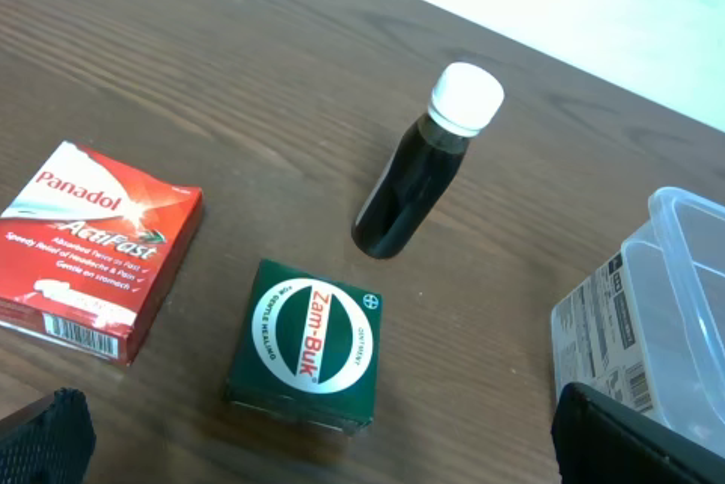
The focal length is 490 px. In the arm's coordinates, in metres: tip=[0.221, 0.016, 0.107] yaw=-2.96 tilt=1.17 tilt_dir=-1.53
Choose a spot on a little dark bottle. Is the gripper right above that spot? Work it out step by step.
Little dark bottle: pixel (410, 186)
Where the gripper would land: below the image
Gap right in the image ≈ 0.072 m
Gap up in the image ≈ 0.142 m
Image right, in the arm's axes = (cos(yaw), sin(yaw)) = (cos(-2.96), sin(-2.96)) = (-0.984, -0.181)
Image up, in the arm's axes = (-sin(yaw), cos(yaw)) = (0.181, -0.984)
Move = gap right × image right + gap up × image up = 0.072 × (-0.984, -0.181) + 0.142 × (0.181, -0.984) = (-0.045, -0.153) m
Goal = tip + move = (0.221, 0.016) + (-0.045, -0.153) = (0.176, -0.137) m
Distance to move = √((-0.045)² + (-0.153)²) = 0.159 m
Lined up (within 0.02 m)? 0.159 ≥ 0.02, so no
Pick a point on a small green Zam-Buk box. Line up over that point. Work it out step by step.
Small green Zam-Buk box: pixel (311, 344)
Where the gripper would land: below the image
Gap right in the image ≈ 0.032 m
Gap up in the image ≈ 0.066 m
Image right, in the arm's axes = (cos(yaw), sin(yaw)) = (cos(-2.96), sin(-2.96)) = (-0.984, -0.181)
Image up, in the arm's axes = (-sin(yaw), cos(yaw)) = (0.181, -0.984)
Move = gap right × image right + gap up × image up = 0.032 × (-0.984, -0.181) + 0.066 × (0.181, -0.984) = (-0.020, -0.071) m
Goal = tip + move = (0.221, 0.016) + (-0.020, -0.071) = (0.201, -0.055) m
Distance to move = √((-0.020)² + (-0.071)²) = 0.074 m
Lined up already (within 0.02 m)? 0.074 ≥ 0.02, so no
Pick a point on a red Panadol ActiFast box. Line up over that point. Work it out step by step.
Red Panadol ActiFast box: pixel (79, 246)
Where the gripper would land: below the image
Gap right in the image ≈ -0.071 m
Gap up in the image ≈ 0.092 m
Image right, in the arm's axes = (cos(yaw), sin(yaw)) = (cos(-2.96), sin(-2.96)) = (-0.984, -0.181)
Image up, in the arm's axes = (-sin(yaw), cos(yaw)) = (0.181, -0.984)
Move = gap right × image right + gap up × image up = -0.071 × (-0.984, -0.181) + 0.092 × (0.181, -0.984) = (0.087, -0.078) m
Goal = tip + move = (0.221, 0.016) + (0.087, -0.078) = (0.308, -0.062) m
Distance to move = √(0.087² + (-0.078)²) = 0.117 m
Lined up already (within 0.02 m)? 0.117 ≥ 0.02, so no
